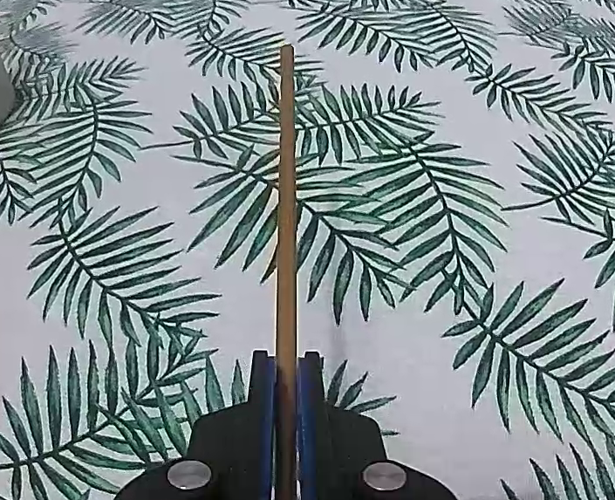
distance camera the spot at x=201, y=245 Maybe 10.3 inches.
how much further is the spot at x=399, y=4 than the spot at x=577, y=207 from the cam by 6.2 inches
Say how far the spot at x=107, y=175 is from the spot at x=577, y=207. 10.7 inches or so.
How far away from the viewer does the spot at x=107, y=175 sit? Roughly 11.6 inches.
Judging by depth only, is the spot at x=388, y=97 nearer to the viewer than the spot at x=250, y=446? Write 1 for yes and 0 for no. 0
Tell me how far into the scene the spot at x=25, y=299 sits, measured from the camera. Approximately 9.4 inches.
